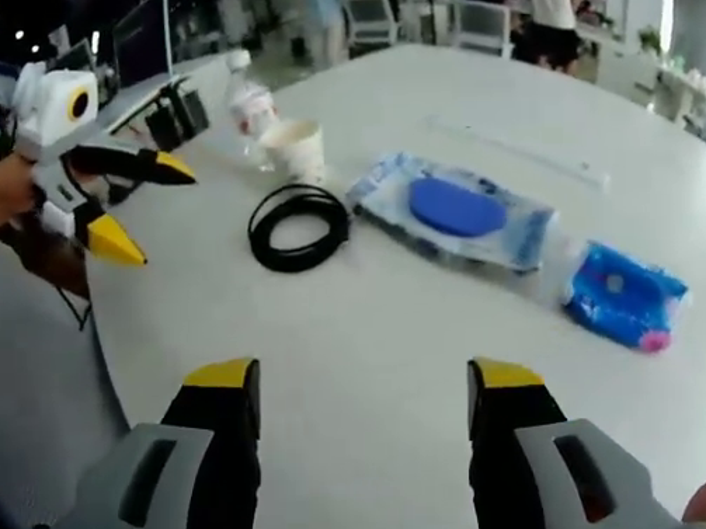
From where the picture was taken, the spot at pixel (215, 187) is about 40.3 centimetres away.
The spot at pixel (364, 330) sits 23.5 centimetres from the camera.
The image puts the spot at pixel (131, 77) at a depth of 54.1 centimetres.
